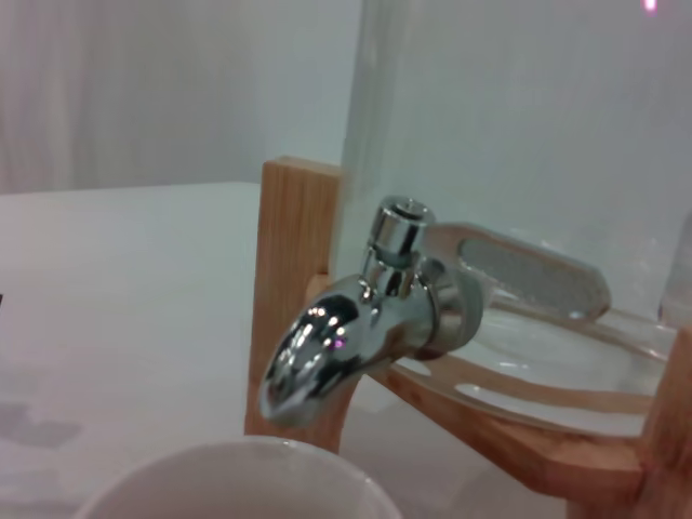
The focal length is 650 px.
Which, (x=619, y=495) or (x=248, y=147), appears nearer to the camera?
(x=619, y=495)

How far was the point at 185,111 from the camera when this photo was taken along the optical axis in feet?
2.70

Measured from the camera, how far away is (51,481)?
0.31 m

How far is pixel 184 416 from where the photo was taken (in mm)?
370

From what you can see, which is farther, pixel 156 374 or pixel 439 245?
pixel 156 374

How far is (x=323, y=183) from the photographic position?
26.6 centimetres

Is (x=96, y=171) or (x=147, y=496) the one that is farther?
(x=96, y=171)

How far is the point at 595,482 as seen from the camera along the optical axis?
0.628 ft

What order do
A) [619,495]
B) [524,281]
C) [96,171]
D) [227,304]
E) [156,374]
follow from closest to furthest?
[524,281]
[619,495]
[156,374]
[227,304]
[96,171]

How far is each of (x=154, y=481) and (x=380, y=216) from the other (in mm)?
104

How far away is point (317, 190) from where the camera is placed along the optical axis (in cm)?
26.7

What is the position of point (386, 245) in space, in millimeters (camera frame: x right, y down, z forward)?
(9, -5, 182)

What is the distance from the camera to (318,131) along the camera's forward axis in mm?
653

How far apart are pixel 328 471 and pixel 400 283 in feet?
0.22

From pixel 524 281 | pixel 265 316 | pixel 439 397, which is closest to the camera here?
pixel 524 281

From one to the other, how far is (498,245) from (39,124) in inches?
47.51

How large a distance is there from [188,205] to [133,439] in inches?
14.88

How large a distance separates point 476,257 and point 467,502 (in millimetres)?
213

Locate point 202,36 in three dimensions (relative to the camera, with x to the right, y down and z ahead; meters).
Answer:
(-0.174, -0.263, 0.764)

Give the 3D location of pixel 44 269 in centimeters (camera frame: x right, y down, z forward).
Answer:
(-23.7, 0.5, 50.8)

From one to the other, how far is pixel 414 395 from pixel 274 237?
0.10m

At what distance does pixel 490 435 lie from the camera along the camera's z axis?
206 millimetres

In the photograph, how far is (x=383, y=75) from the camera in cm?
20.2
